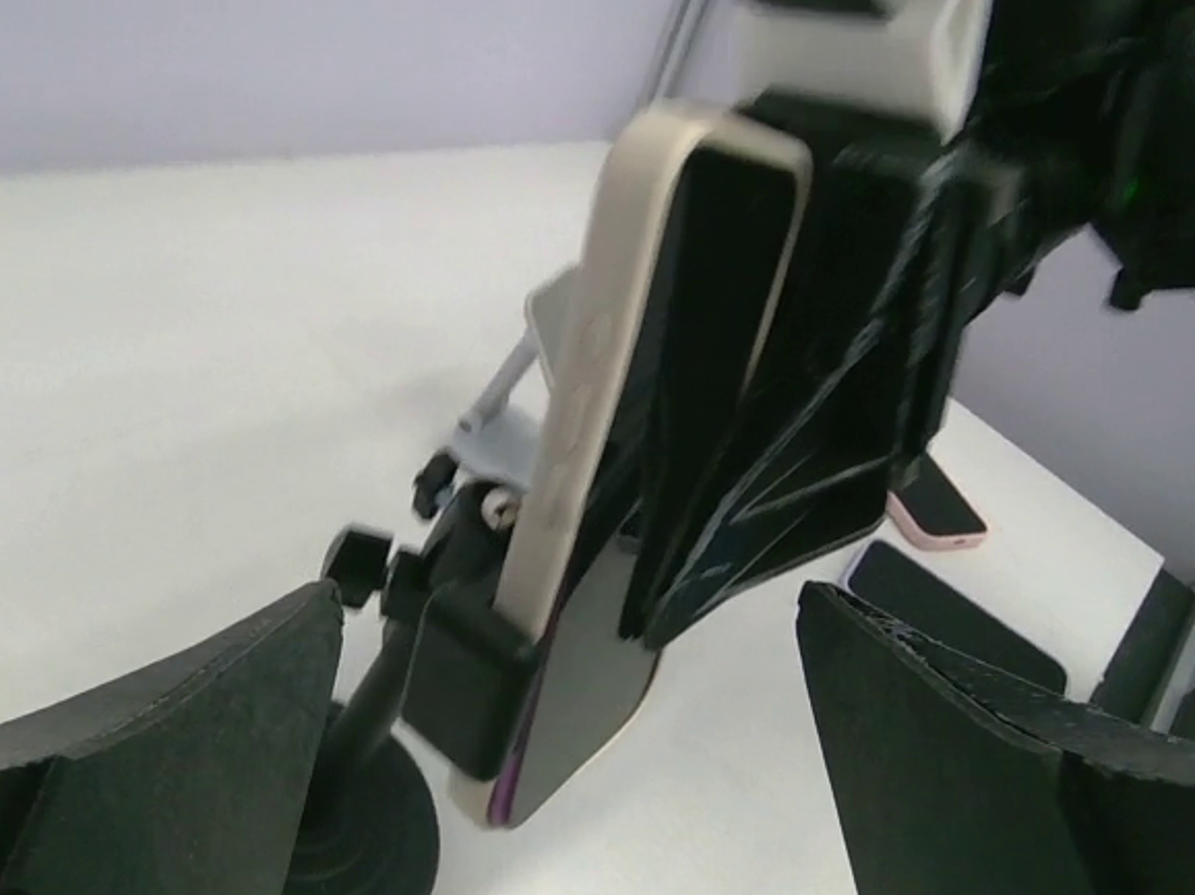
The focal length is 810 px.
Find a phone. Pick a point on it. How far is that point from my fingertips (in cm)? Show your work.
Where the fingertips would meet: at (568, 600), depth ≈ 14.9 cm
Phone: at (699, 182), depth ≈ 13.5 cm
Forward = object depth - fingertip depth = 13.5 - 14.9 = -1.4 cm
Right of the fingertips ≈ 2.2 cm
Down from the fingertips ≈ -7.1 cm
Total distance = √(forward² + right² + down²) = √((-1.4)² + 2.2² + (-7.1)²) = 7.6 cm
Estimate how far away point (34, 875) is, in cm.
6.5
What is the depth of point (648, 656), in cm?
22.1
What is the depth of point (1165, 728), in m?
0.526
